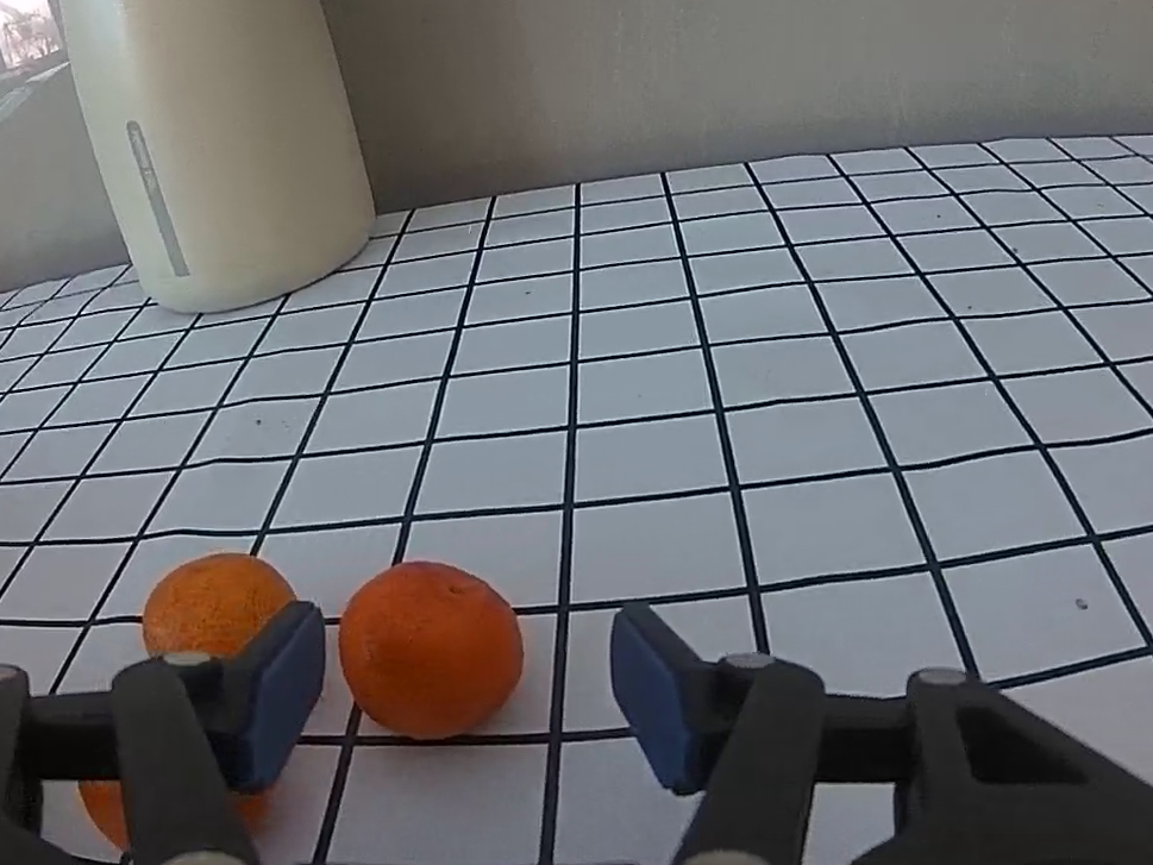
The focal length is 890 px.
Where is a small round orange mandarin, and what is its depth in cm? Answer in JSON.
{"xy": [215, 601], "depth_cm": 19.5}
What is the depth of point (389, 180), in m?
0.517
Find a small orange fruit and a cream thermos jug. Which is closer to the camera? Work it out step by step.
Small orange fruit: at (427, 638), depth ≈ 17.5 cm
Cream thermos jug: at (215, 107), depth ≈ 37.5 cm
Compare the depths: 17.5 < 37.5
Closer to the camera: small orange fruit
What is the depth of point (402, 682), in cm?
17.3
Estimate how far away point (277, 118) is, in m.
0.390
